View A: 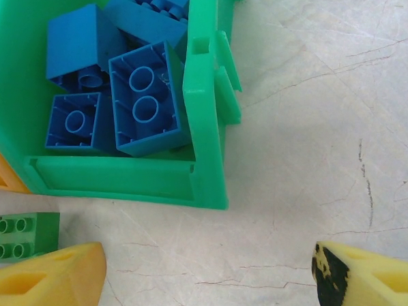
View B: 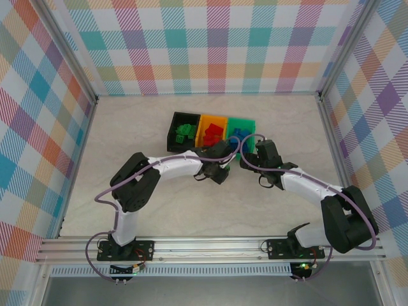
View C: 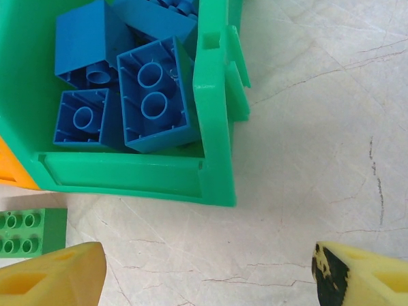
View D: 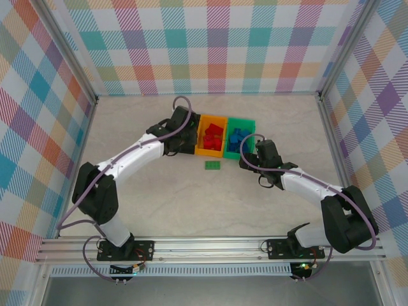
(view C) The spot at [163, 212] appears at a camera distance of 6.7 inches.
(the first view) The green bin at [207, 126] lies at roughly 4.0 inches from the camera.
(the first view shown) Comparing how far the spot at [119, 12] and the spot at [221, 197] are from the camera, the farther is the spot at [119, 12].
